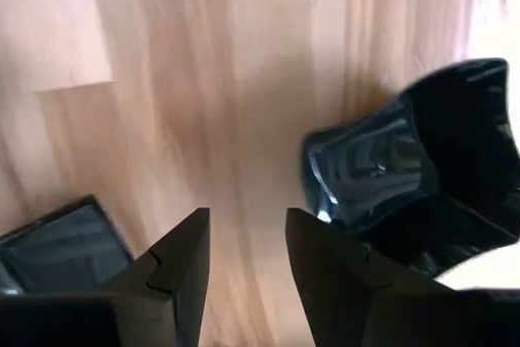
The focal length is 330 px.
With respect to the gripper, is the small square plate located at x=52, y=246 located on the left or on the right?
left
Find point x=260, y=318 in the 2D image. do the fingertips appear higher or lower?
higher
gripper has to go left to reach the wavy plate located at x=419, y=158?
no
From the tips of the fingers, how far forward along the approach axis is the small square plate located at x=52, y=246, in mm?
29
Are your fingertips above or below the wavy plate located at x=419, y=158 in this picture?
below
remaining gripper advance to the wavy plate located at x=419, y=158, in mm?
50
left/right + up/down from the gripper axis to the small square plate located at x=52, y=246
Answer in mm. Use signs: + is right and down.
(-87, 31)
